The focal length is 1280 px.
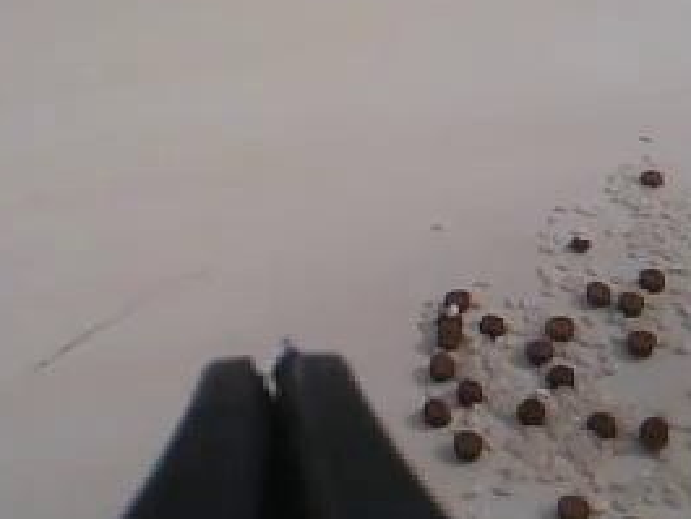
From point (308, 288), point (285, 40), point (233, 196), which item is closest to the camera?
point (308, 288)

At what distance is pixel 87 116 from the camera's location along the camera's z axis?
1.577 ft

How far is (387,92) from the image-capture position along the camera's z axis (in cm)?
48.4

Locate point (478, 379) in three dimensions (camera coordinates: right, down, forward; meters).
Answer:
(0.037, 0.033, 0.370)

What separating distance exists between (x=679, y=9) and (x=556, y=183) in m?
0.130

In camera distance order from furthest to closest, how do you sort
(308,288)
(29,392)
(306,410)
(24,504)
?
(308,288), (29,392), (24,504), (306,410)

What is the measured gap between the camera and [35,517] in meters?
0.340

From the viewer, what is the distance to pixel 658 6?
1.720 ft

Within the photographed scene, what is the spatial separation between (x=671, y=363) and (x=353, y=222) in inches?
4.33

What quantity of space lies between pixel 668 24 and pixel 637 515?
0.243m

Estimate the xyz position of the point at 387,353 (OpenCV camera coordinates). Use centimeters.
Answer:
(1.2, 2.7, 38.0)

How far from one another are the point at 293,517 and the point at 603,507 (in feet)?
0.831

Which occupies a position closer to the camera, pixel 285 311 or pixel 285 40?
pixel 285 311

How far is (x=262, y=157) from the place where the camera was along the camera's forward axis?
45.5cm

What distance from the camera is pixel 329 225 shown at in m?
0.425

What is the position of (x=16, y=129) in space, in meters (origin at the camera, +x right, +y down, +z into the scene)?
(-0.124, -0.049, 0.477)

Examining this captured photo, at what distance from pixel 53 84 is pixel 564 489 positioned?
26.5 centimetres

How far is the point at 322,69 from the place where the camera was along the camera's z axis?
49.9 cm

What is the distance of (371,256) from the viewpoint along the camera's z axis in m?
0.411

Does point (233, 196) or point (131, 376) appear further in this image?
point (233, 196)

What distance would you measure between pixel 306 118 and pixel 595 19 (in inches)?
5.21

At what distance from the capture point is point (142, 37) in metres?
0.525

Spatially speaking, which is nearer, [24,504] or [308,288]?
[24,504]
